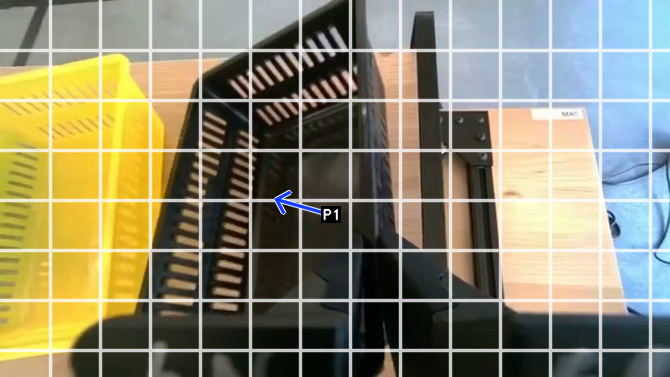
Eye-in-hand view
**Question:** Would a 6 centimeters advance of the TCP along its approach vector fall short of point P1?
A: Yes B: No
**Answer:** A: Yes

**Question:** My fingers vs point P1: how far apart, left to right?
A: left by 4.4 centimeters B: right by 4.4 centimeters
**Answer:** A: left by 4.4 centimeters

